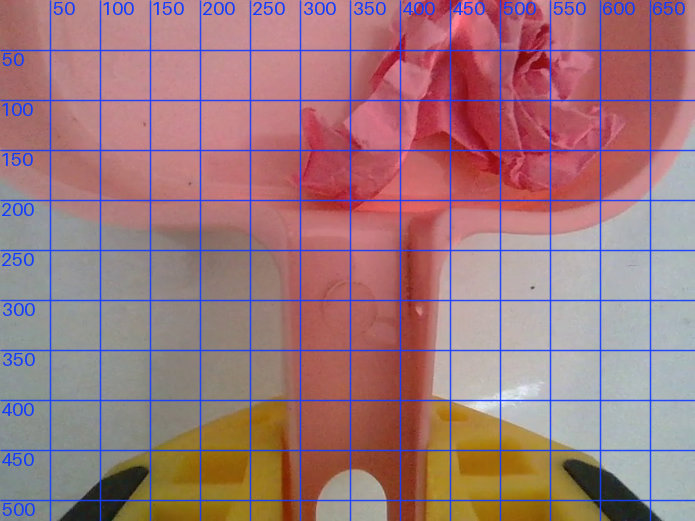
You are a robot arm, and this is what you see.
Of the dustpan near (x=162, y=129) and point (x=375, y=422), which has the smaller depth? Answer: Point (x=375, y=422)
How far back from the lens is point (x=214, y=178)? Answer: 10.5 centimeters
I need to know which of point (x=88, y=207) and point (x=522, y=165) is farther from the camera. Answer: Point (x=522, y=165)
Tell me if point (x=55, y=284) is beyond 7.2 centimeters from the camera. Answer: Yep
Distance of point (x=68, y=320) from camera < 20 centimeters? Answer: Yep
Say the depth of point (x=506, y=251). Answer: 12.7 centimeters
